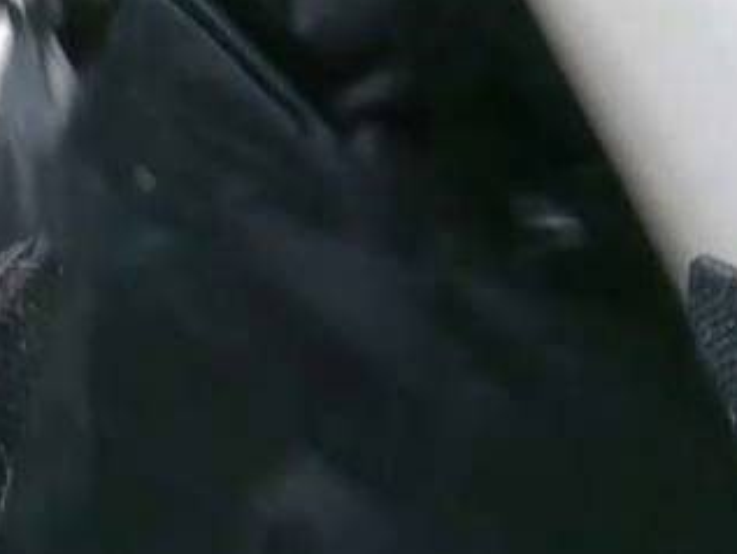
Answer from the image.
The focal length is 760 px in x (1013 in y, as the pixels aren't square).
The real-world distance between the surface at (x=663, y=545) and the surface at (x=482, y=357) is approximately 74 millimeters.
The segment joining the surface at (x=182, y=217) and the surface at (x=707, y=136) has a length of 198 millimeters.
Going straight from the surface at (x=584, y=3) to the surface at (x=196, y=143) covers 155 millimeters.
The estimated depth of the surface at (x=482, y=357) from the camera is 277 millimeters.
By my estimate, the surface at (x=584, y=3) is 292 millimeters from the camera.
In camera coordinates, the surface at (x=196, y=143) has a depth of 298 millimeters.
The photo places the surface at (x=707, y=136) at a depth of 284 millimeters.
